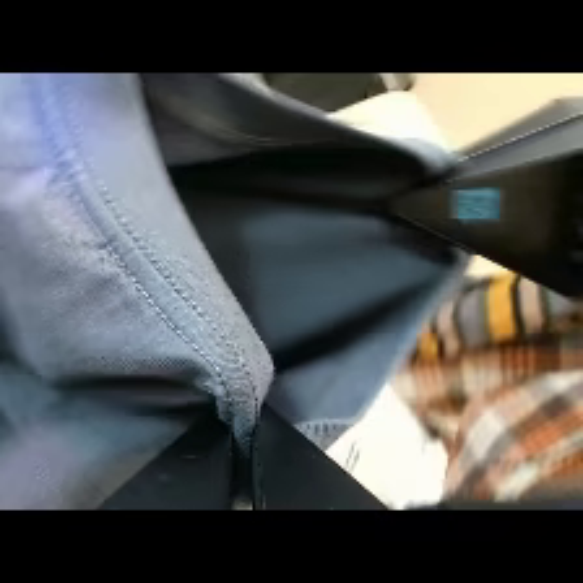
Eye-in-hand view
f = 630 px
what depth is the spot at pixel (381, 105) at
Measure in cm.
The camera is 129.2 cm from the spot at pixel (381, 105).
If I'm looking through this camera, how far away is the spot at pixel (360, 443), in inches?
Around 31.2 in.
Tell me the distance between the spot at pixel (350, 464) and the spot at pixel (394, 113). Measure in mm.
827 mm
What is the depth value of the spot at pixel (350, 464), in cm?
It's about 76.2 cm away.
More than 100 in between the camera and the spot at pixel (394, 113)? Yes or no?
No.
